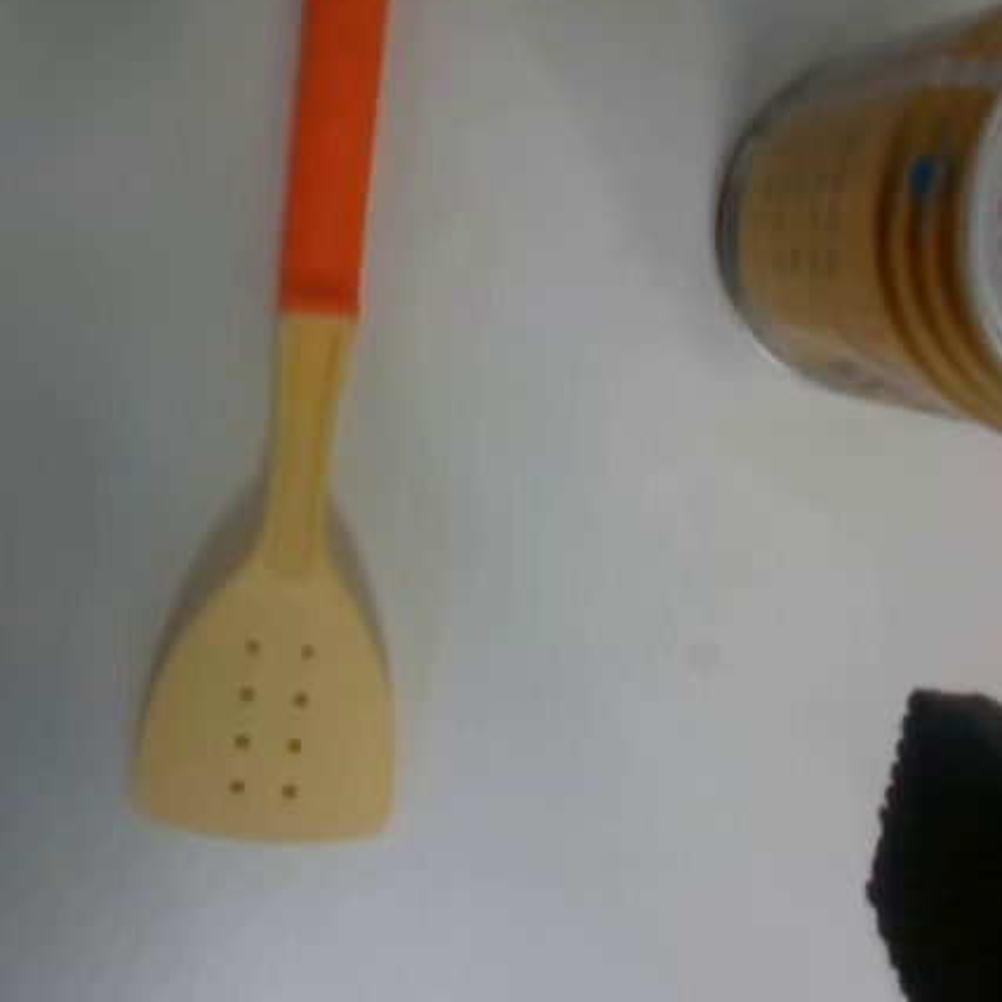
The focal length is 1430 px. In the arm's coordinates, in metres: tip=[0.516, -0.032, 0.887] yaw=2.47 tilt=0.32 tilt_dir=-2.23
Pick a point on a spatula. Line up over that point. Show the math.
Spatula: pixel (306, 464)
Where the gripper would land: (297, 557)
Gap right in the picture: about 0.001 m
Gap up in the picture: about 0.016 m
Picture right, in the arm's axes = (cos(yaw), sin(yaw)) = (cos(2.47), sin(2.47)) = (-0.783, 0.622)
Picture up, in the arm's axes = (-sin(yaw), cos(yaw)) = (-0.622, -0.783)
Move = gap right * picture right + gap up * picture up = 0.001 * (-0.783, 0.622) + 0.016 * (-0.622, -0.783) = (-0.011, -0.012) m
Goal = tip + move = (0.516, -0.032) + (-0.011, -0.012) = (0.505, -0.044) m
Distance to move = sqrt((-0.011)^2 + (-0.012)^2) = 0.016 m
Lined up before moving (within 0.02 m)? 0.016 < 0.02, so yes
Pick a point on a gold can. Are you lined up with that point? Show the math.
Gold can: pixel (923, 226)
Where the gripper would land: (297, 557)
Gap right in the picture: about 0.075 m
Gap up in the picture: about 0.052 m
Picture right, in the arm's axes = (cos(yaw), sin(yaw)) = (cos(2.47), sin(2.47)) = (-0.783, 0.622)
Picture up, in the arm's axes = (-sin(yaw), cos(yaw)) = (-0.622, -0.783)
Move = gap right * picture right + gap up * picture up = 0.075 * (-0.783, 0.622) + 0.052 * (-0.622, -0.783) = (-0.091, 0.006) m
Goal = tip + move = (0.516, -0.032) + (-0.091, 0.006) = (0.425, -0.026) m
Distance to move = sqrt((-0.091)^2 + 0.006^2) = 0.091 m
Lined up (within 0.02 m)? 0.091 >= 0.02, so no
